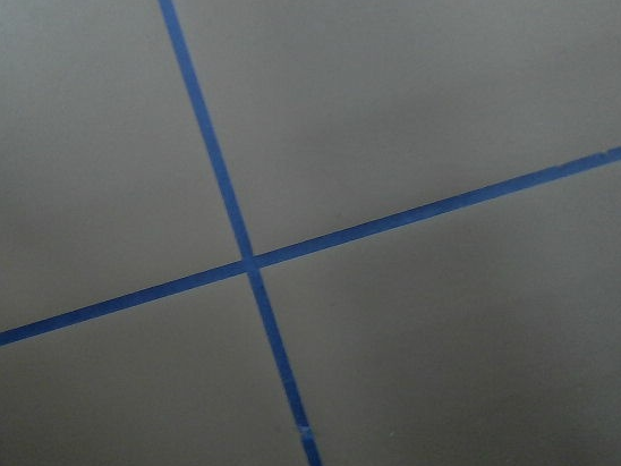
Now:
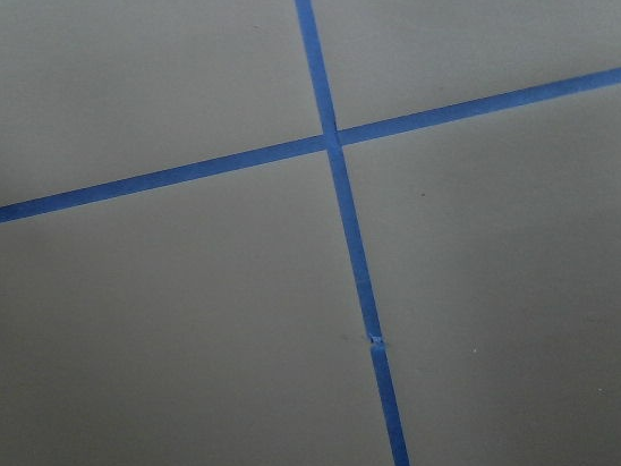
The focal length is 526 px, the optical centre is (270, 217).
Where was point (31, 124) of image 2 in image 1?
[1, 269]
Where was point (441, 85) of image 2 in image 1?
[338, 212]
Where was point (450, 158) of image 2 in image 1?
[352, 272]
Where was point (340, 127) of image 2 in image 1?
[256, 253]
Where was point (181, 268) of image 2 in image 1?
[134, 379]
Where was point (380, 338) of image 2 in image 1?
[307, 428]
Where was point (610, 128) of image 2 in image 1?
[489, 236]
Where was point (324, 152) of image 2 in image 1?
[245, 274]
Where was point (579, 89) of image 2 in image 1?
[459, 205]
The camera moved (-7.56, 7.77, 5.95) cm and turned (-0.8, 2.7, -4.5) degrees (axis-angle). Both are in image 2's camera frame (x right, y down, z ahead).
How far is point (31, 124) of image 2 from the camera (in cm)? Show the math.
In image 1: (1, 269)
Lens distortion: small
Without the rotation = (1, 269) rotated by (0.8, -2.7, 4.5) degrees = (-34, 240)
Disparity in y = 240 - 124 = 116 px
Pixels from centre = 240 - 217 = 23 px
Depth = (focal length × move down - pixels from centre × move ahead) / disparity = (526 × 7.77 - 23 × 5.95) / 116 = (4087.02 - 136.85) / 116 = 3950.17 / 116 = 34.1 cm
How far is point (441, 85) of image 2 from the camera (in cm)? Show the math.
In image 1: (338, 212)
Lens distortion: small
Without the rotation = (338, 212) rotated by (0.8, -2.7, 4.5) degrees = (313, 209)
Disparity in x = 313 - 441 = -128 px
Pixels from centre = 313 - 270 = 43 px
Depth = (focal length × move right - pixels from centre × move ahead) / disparity = (526 × (-7.56) - 43 × 5.95) / (-128) = (-3976.56 - 255.85) / (-128) = -4232.41 / (-128) = 33.1 cm
